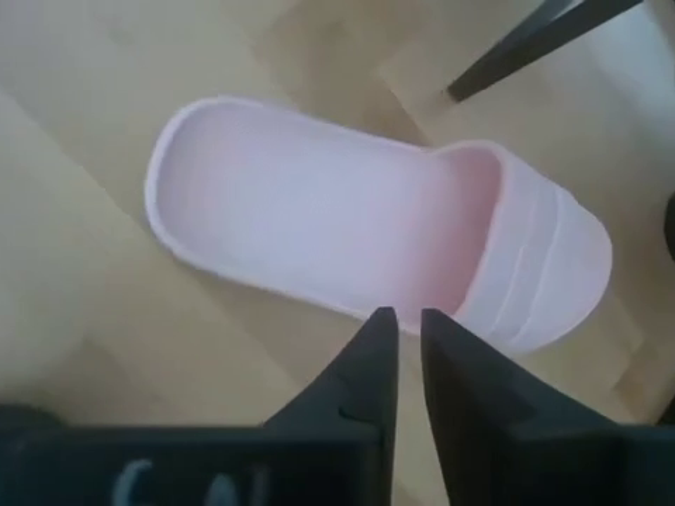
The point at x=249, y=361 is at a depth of 223mm.
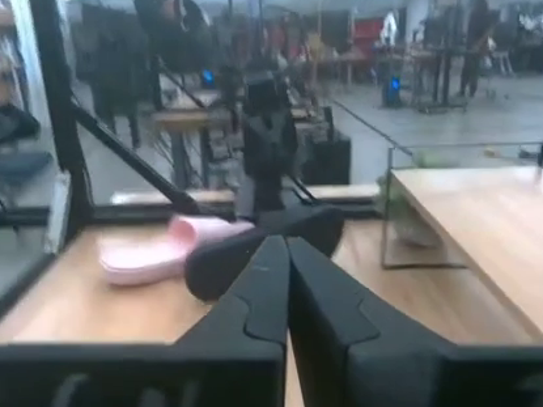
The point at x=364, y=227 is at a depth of 769mm.
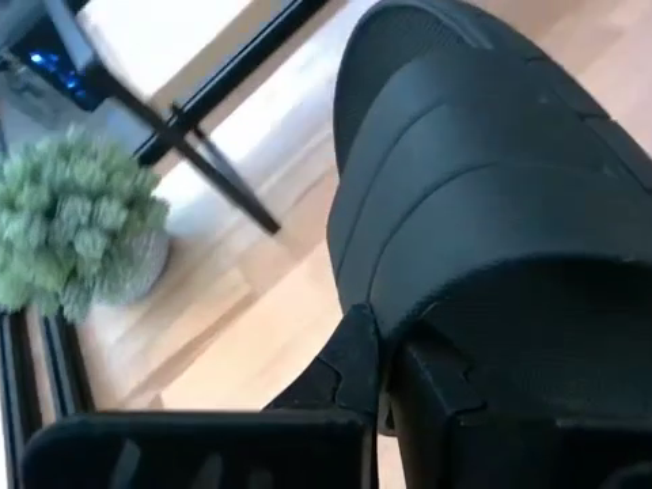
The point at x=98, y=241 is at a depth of 305mm.
